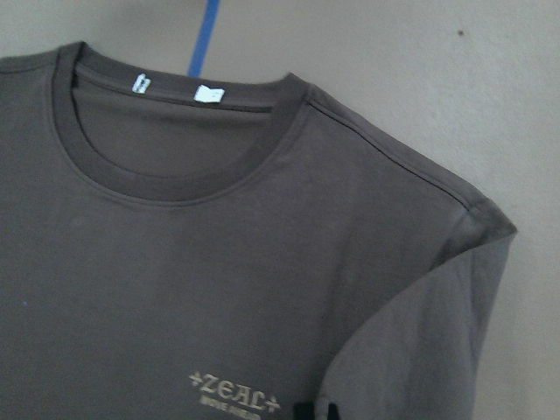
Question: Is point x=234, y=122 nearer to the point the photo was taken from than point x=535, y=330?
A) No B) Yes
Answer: A

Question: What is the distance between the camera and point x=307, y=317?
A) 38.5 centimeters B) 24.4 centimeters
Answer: B

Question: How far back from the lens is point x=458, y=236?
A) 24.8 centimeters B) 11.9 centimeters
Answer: A

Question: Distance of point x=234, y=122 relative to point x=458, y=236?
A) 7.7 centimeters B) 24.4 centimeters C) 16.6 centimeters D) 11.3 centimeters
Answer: C

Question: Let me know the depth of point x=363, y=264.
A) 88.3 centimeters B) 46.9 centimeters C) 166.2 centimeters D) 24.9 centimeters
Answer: D

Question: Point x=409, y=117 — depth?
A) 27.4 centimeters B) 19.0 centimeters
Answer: A

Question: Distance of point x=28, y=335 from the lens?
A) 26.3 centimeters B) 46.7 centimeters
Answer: A

